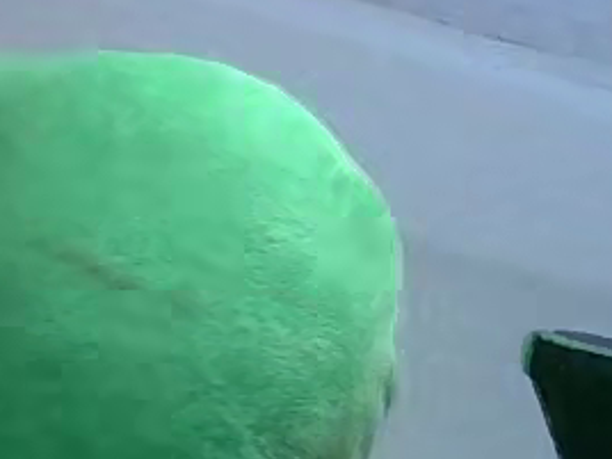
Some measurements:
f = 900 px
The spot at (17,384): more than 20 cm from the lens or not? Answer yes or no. no
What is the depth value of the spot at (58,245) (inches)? I'd say 4.2 in.
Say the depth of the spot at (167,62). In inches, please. Maybe 4.8 in.
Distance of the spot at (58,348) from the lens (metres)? Roughly 0.095 m.
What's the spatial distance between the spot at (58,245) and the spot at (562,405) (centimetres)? Best guess: 6.1 cm.
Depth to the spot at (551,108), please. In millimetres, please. Depth: 196 mm.
